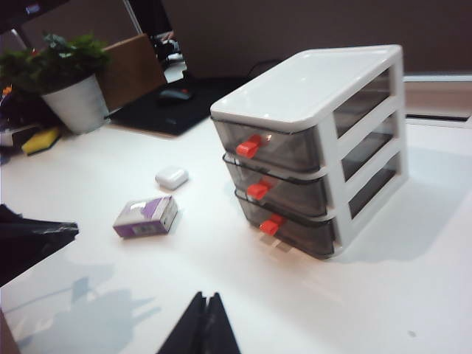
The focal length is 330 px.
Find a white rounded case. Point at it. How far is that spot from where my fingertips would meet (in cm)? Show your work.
Where the fingertips would meet: at (208, 306), depth ≈ 9.6 cm
White rounded case: at (172, 177), depth ≈ 54.4 cm
Ahead = object depth − fingertip depth = 54.4 − 9.6 = 44.8 cm
Right of the fingertips ≈ -10.2 cm
Down from the fingertips ≈ -3.5 cm
Total distance = √(ahead² + right² + down²) = √(44.8² + (-10.2)² + (-3.5)²) = 46.1 cm
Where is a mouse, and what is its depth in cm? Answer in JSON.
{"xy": [173, 93], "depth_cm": 85.7}
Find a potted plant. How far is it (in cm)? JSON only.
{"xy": [69, 80], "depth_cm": 91.4}
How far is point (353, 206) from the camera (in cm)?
35.0
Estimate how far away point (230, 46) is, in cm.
83.9
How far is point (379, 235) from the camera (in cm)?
34.8
